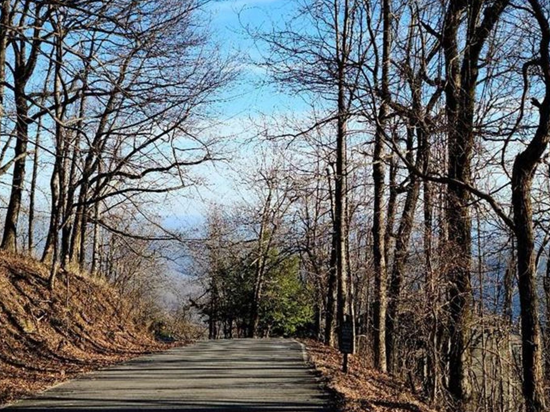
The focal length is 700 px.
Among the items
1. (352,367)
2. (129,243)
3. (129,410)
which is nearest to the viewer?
(129,410)

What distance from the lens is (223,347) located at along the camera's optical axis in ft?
77.2

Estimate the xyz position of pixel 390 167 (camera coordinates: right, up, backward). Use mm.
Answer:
(2870, 960, -17425)

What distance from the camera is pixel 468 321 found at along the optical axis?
45.5ft

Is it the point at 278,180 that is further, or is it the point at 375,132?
the point at 278,180

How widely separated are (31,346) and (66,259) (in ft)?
26.8

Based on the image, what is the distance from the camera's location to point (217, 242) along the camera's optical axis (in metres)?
43.5

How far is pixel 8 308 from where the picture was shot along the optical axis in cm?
1779

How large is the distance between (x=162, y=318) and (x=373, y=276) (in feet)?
97.9

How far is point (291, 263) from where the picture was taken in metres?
48.5

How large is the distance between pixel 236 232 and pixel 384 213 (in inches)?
1114

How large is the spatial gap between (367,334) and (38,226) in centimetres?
1967

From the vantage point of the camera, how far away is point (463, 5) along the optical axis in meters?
11.3

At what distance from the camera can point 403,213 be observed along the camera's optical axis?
19.1 meters

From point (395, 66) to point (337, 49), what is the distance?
1.94 m

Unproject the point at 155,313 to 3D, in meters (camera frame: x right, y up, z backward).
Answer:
(-8.08, -7.26, -47.04)

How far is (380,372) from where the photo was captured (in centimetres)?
1731

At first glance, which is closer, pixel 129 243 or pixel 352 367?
pixel 352 367

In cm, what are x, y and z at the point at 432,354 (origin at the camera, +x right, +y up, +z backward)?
(294, -278, -1317)

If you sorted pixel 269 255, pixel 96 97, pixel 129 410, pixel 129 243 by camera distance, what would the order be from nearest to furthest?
pixel 129 410
pixel 96 97
pixel 129 243
pixel 269 255

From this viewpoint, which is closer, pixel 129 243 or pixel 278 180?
pixel 278 180

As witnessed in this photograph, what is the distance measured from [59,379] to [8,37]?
22.4ft

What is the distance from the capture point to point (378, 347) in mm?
18471
